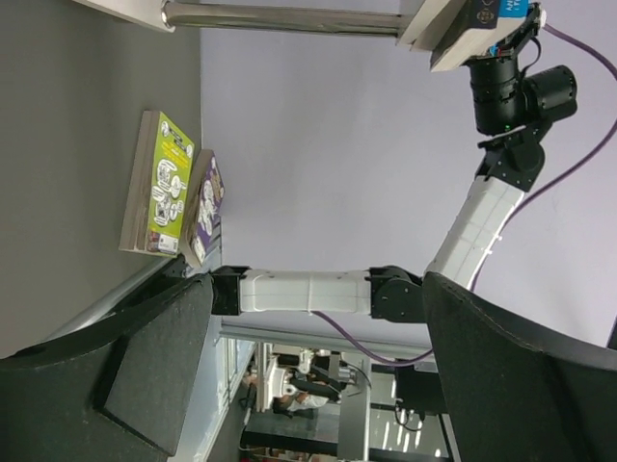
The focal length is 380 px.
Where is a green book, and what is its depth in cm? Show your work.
Pixel: (164, 153)
Opposite edges: (148, 253), (170, 119)
Size in the image = sqrt((170 - 148)**2 + (253 - 119)**2) = 136 px
Physical size ~ 20.0 cm
Depth = focal length * physical size / size in the image = 380 * 20.0 / 136 = 55.9 cm
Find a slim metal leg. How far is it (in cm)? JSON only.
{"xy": [224, 16], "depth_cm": 42.7}
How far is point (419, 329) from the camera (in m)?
0.904
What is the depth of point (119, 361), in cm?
8.1
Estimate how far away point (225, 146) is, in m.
0.831
